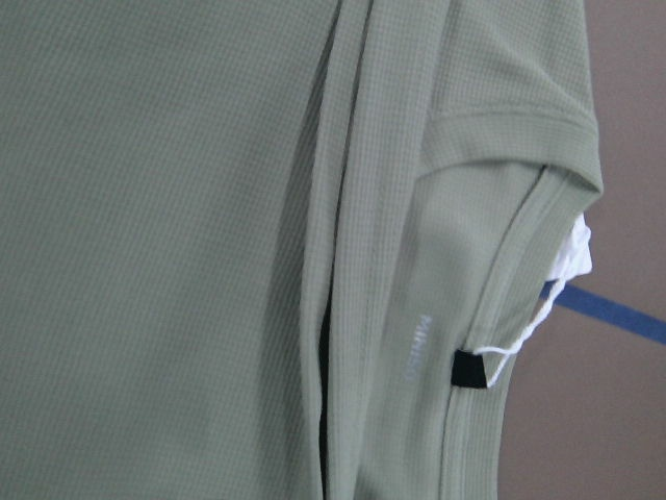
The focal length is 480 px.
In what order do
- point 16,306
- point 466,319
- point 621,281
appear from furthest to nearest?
1. point 621,281
2. point 466,319
3. point 16,306

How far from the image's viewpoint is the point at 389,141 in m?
0.182

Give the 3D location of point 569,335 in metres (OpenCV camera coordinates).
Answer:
(0.099, 0.037, 0.202)

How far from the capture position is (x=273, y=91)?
0.572 ft

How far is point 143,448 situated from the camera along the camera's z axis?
0.167 m

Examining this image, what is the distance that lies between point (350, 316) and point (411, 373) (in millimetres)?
36

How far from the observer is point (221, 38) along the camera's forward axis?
17.1 centimetres

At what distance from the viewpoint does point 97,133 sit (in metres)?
0.162

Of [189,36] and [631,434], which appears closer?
[189,36]

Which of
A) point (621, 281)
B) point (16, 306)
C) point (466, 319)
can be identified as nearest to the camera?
point (16, 306)

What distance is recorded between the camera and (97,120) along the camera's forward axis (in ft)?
0.533

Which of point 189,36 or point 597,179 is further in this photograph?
point 597,179

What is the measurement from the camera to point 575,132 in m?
0.198

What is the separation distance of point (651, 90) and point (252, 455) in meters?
0.226

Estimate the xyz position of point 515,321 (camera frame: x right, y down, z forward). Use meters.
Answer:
(0.071, 0.029, 0.189)

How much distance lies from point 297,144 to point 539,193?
99mm

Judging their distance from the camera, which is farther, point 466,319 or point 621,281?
point 621,281

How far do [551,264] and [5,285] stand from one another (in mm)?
199

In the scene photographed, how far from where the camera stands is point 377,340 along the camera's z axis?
0.179 metres

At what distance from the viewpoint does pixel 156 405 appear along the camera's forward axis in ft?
0.551

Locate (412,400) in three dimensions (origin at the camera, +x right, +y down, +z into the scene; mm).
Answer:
(30, 59, 187)

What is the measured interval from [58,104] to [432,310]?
150 millimetres

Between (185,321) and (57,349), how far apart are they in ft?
0.139
